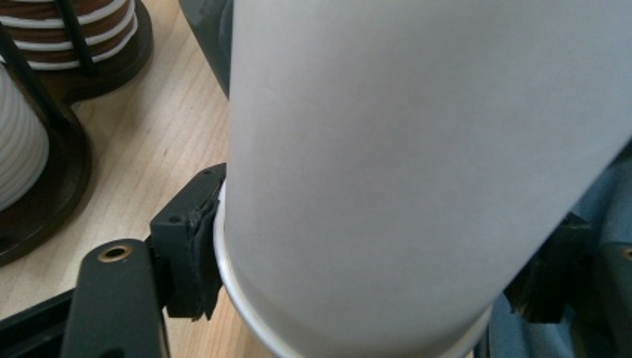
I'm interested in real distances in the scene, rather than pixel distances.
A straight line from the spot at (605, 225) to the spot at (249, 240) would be 219mm long.
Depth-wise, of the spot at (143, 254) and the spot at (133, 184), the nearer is the spot at (143, 254).
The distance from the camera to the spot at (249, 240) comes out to 64mm.
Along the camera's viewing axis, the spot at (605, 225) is 186mm out.
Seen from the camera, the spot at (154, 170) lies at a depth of 186mm.
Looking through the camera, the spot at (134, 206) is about 174mm away.
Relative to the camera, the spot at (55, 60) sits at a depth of 173mm.
